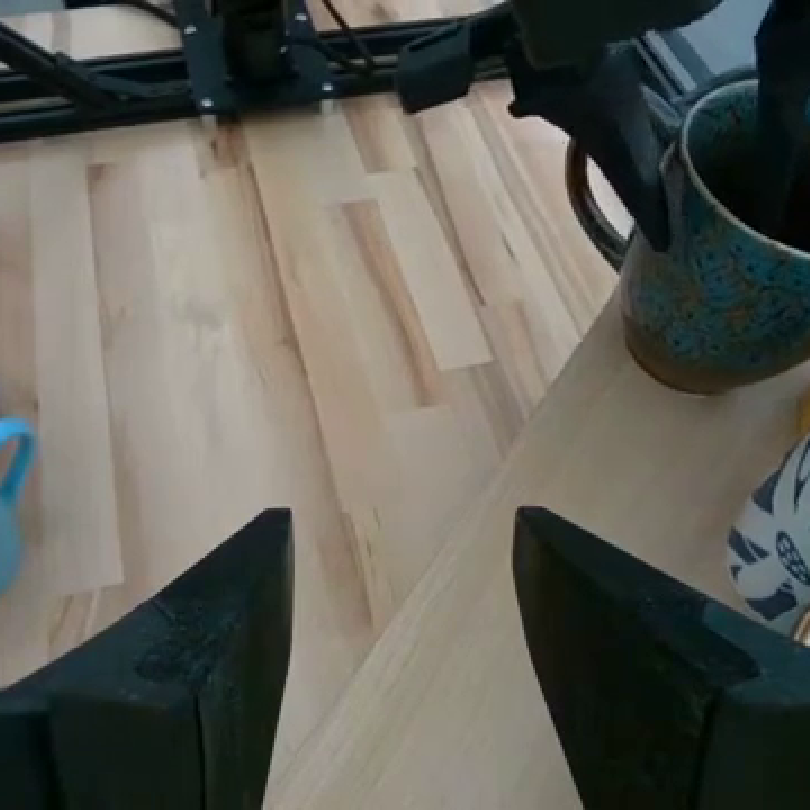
Q: Left or right: which direction should I push the dark speckled mug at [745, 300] to close its gap with the photo's centre line?
A: left
Q: By the rule that equal-sized things look smaller with distance, which of two equal-sized objects at these positions would seem smallest, the handle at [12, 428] or the dark speckled mug?
A: the handle
Q: If someone who confuses left with right were asked to point at the object on the right here, which would they point at, the handle or the dark speckled mug?
A: the handle
Q: Gust hitting the handle on its outward-facing side: would it move right or left in the photo?
A: right
Q: Suppose a sound pulse were emitted from the camera. Which would it hit sooner, the handle or the dark speckled mug?
A: the dark speckled mug
